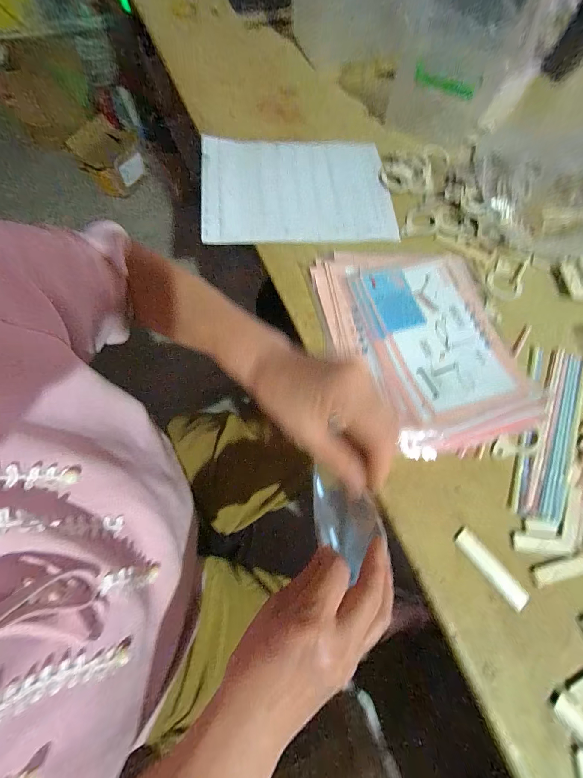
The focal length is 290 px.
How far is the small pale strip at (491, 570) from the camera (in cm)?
28.9
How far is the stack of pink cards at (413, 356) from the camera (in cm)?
36.0
